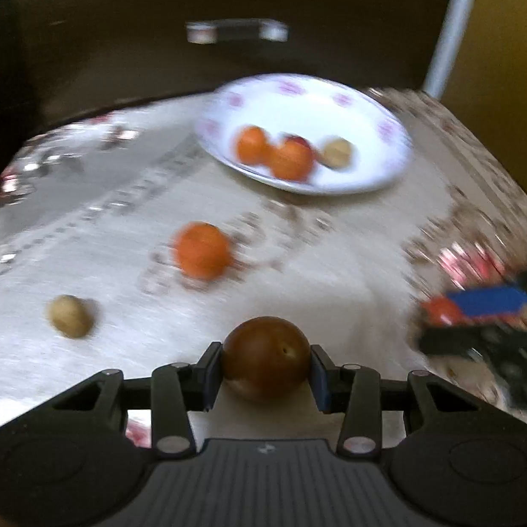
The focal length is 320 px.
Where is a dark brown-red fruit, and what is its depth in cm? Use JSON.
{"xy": [266, 353], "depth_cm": 12.6}
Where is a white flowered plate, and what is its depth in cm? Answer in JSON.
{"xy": [316, 109], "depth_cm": 28.9}
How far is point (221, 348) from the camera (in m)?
0.140
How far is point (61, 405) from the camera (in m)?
0.067
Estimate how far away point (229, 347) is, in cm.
13.4
